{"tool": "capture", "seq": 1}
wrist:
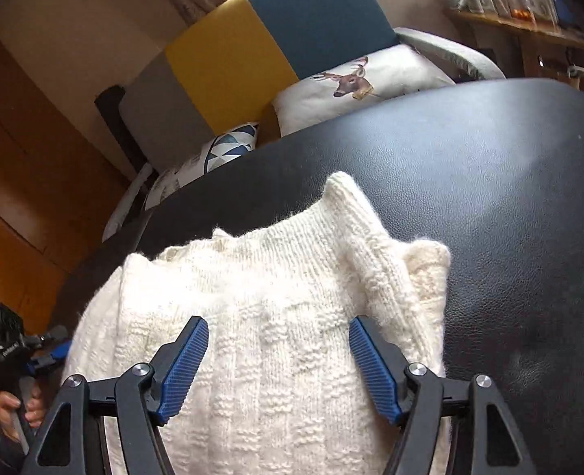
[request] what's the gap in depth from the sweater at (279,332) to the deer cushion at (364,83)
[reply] About 39 cm.
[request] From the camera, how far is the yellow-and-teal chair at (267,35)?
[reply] About 61 cm.
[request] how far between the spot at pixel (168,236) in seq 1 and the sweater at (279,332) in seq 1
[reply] About 31 cm.
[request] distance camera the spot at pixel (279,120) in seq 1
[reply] About 67 cm.
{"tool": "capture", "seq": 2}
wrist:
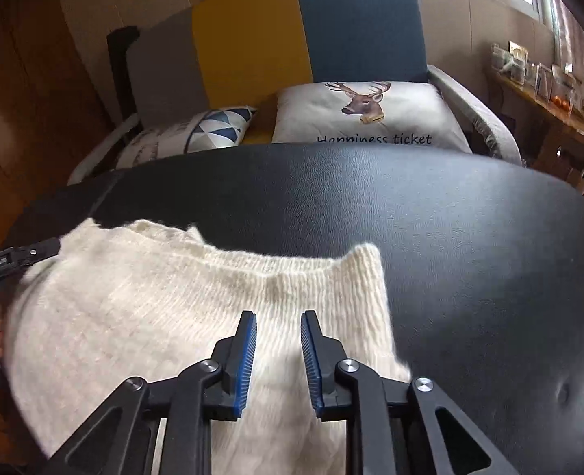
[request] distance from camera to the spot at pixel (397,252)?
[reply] About 21 cm.
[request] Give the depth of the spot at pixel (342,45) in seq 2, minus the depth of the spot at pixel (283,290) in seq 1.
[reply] 42 cm.
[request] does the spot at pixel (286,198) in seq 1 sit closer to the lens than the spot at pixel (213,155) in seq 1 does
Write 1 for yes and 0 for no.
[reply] 1
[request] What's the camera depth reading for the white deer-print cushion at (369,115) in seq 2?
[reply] About 52 cm.
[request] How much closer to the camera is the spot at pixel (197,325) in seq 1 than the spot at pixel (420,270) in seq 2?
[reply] 9 cm.
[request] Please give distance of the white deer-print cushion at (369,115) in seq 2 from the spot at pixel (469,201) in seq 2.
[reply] About 38 cm.
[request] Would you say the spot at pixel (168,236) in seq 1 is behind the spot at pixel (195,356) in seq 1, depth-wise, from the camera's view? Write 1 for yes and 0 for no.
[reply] 1
